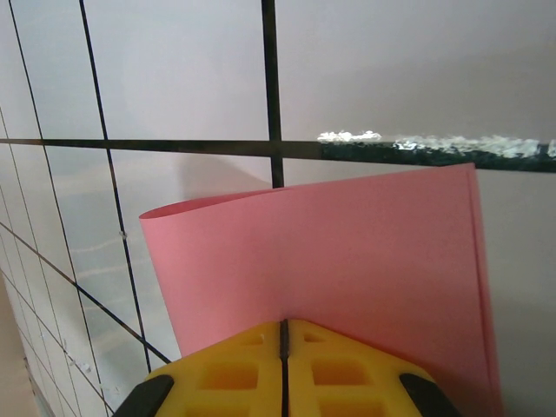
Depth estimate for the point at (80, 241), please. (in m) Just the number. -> 0.208
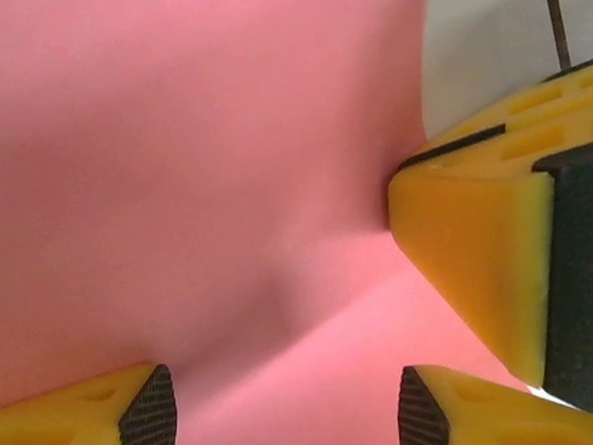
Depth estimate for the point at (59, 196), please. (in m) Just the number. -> 0.081
